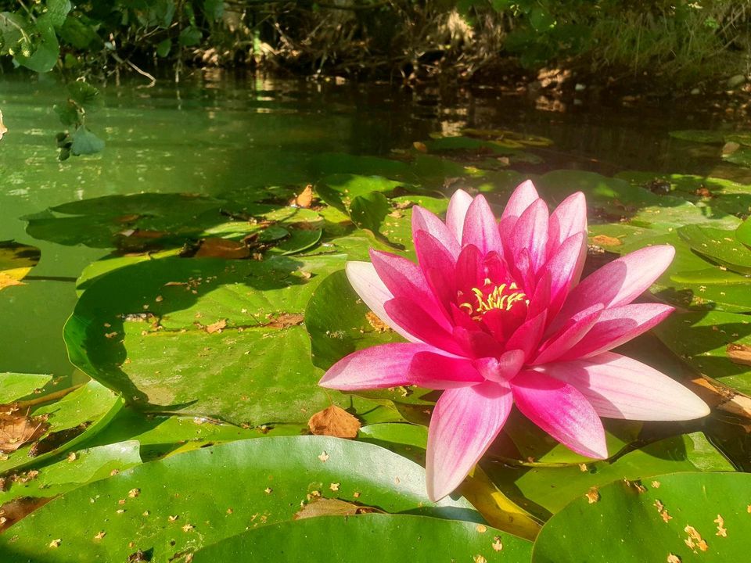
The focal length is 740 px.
depth reading for the dry brown leaf on lily pad located at (332, 508): 9.6 in.
farther from camera (the leaf debris on water located at (334, 423) vs the pink petal located at (628, 389)): The leaf debris on water.
the flower center depth from viewpoint: 10.4 in.
the pink water lily flower z distance from camera: 10.2 in.
which nearer the spot at pixel (157, 391) vs the spot at pixel (637, 397): The spot at pixel (637, 397).
the spot at pixel (482, 351) depth (from camera): 9.9 in.
the spot at pixel (149, 338) distance to camera: 13.9 in.
